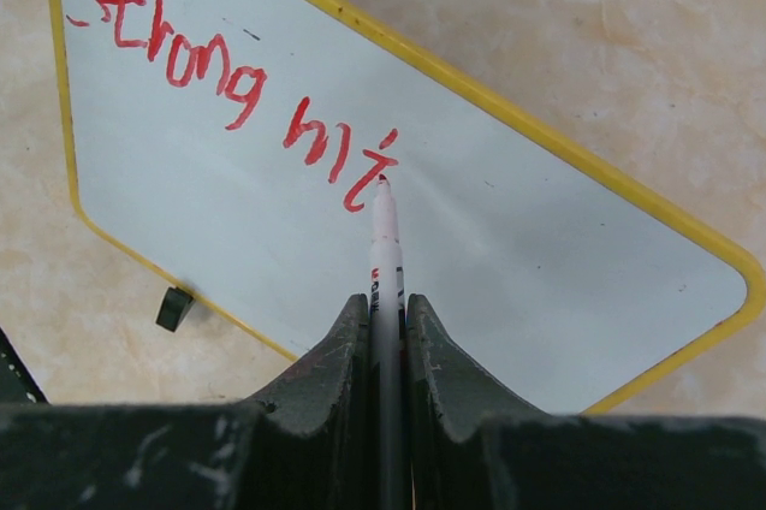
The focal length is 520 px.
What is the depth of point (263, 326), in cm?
31.2
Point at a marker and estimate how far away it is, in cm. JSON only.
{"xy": [386, 254], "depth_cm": 15.3}
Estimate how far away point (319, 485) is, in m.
0.05
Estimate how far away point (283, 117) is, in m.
0.21
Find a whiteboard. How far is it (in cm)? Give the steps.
Pixel: (585, 288)
Opposite edges: (52, 16), (647, 383)
Size in the image = √((647 − 52)² + (383 − 16)²) = 699 px
Physical size ≈ 29.9 cm
Distance = focal length × physical size / size in the image = 520 × 29.9 / 699 = 22.2 cm
